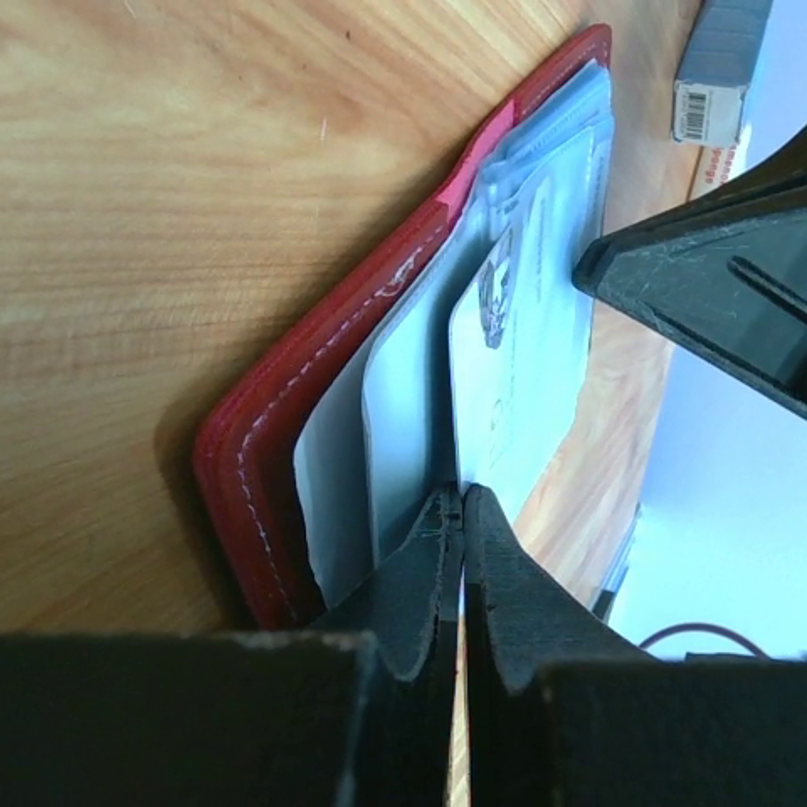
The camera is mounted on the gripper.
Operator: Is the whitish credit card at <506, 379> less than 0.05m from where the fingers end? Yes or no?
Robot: yes
